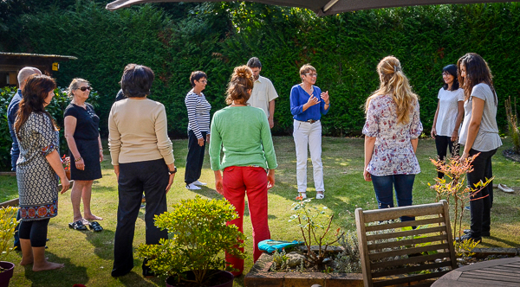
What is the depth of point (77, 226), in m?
5.62
